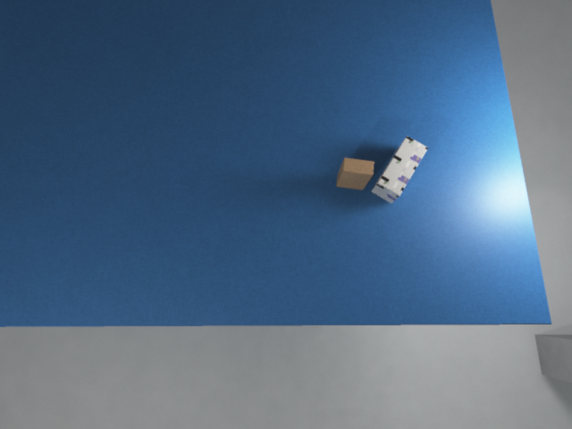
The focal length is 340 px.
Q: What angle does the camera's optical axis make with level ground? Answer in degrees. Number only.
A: 76
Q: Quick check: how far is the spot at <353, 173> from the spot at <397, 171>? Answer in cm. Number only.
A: 11.2
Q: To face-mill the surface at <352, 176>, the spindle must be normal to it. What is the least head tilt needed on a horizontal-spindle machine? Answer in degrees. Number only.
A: 1
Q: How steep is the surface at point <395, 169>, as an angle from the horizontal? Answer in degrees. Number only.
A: 0
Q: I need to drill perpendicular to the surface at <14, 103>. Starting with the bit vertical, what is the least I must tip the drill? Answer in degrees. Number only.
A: 0
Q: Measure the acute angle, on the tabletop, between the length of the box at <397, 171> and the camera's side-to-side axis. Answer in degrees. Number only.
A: 57
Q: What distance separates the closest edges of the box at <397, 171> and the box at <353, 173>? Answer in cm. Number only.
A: 2.1
